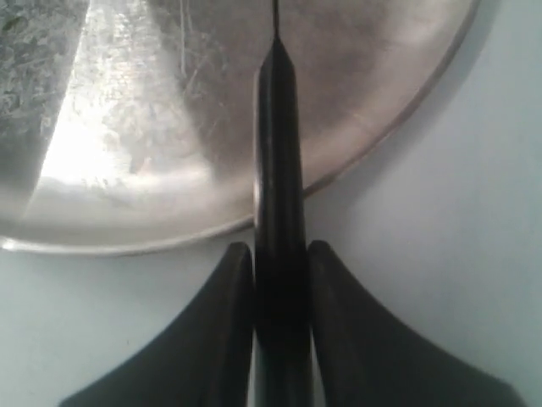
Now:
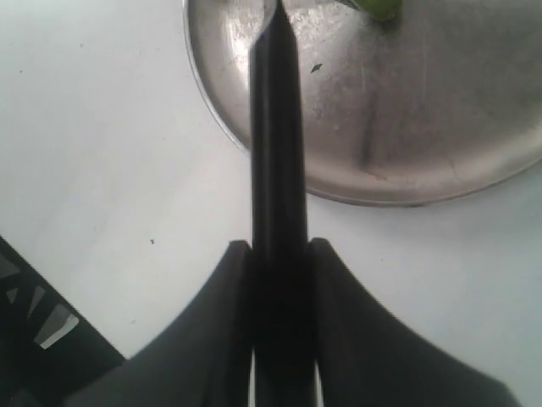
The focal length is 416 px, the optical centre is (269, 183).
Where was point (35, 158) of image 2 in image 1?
out of view
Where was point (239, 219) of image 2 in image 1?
out of view
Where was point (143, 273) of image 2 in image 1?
out of view
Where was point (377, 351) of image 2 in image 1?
on the gripper
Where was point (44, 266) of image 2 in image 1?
out of view
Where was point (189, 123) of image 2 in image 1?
out of view
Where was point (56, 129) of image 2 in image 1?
out of view
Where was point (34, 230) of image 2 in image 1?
out of view
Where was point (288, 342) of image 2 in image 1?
moved
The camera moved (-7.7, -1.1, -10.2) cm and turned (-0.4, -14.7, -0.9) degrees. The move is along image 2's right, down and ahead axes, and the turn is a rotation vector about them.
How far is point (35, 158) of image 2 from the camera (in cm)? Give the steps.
Match in image 1: out of view, so can't triangulate
Estimated depth ≈ 33.2 cm
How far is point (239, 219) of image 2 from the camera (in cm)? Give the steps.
Match in image 1: out of view, so can't triangulate
Estimated depth ≈ 27.5 cm
